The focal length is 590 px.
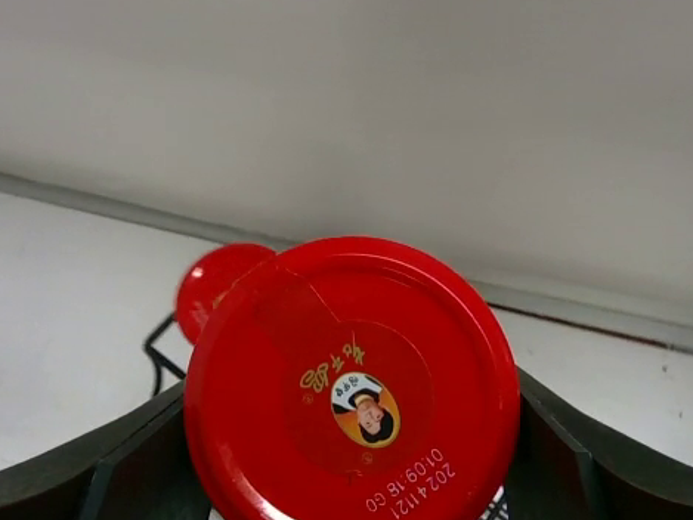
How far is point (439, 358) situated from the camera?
4.36 inches

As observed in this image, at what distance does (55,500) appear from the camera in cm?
7.1

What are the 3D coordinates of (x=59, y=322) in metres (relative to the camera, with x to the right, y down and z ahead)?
(-0.298, 0.066, 0.621)

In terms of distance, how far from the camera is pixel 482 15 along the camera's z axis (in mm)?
347

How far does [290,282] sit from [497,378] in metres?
0.04

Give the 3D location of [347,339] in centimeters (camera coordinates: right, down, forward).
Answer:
(0.0, 1.5, 11.2)

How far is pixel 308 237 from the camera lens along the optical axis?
643mm

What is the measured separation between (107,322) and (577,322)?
0.48m

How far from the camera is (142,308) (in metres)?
0.62

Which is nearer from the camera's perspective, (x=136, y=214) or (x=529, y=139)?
(x=529, y=139)

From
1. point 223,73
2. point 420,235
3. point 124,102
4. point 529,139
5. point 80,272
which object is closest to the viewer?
point 529,139

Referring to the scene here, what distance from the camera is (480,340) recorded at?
111 mm

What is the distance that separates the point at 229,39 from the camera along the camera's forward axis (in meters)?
0.42

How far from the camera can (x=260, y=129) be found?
503 mm

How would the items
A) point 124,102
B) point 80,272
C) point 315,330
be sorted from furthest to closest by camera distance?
point 80,272, point 124,102, point 315,330

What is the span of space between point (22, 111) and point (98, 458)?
1.971 ft

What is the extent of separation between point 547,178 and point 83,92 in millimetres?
403

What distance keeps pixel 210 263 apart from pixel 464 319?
22.5 centimetres

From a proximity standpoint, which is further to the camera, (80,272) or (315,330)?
(80,272)

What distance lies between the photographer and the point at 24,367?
59.9 cm

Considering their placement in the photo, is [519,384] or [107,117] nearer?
[519,384]

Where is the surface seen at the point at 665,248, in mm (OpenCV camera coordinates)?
(271, -10, 480)

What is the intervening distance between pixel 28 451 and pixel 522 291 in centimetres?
51.0
